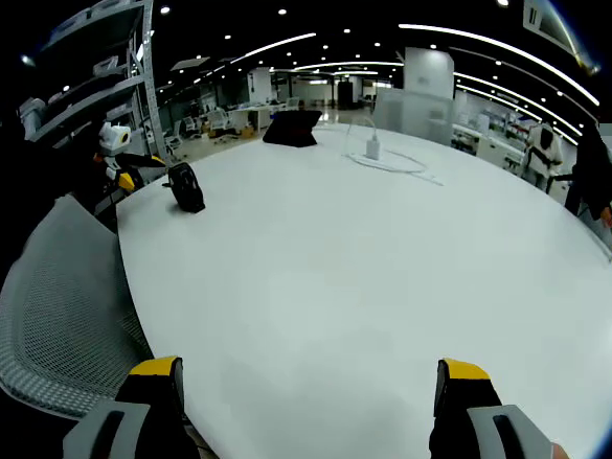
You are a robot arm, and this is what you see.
Query: Tell me if the point at [257, 313] is nearer to the camera than 37 centimeters. Yes or no?
Result: Yes.
Query: What is the distance between the camera and the point at [338, 157], in centimetres?
Result: Around 56.6 centimeters.
Query: depth check: the point at [265, 111] vs the point at [438, 156], which is farther
Result: The point at [265, 111].
